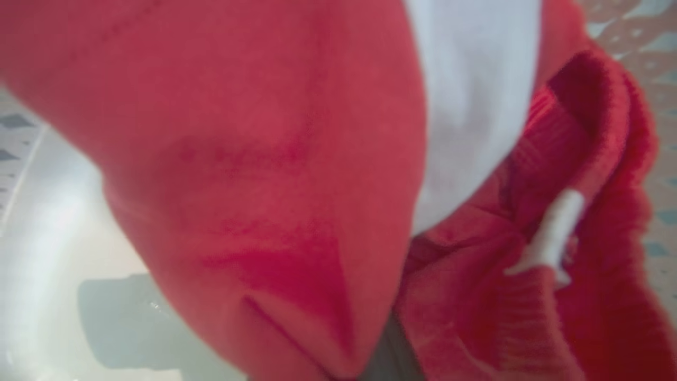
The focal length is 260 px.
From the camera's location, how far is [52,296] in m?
0.105
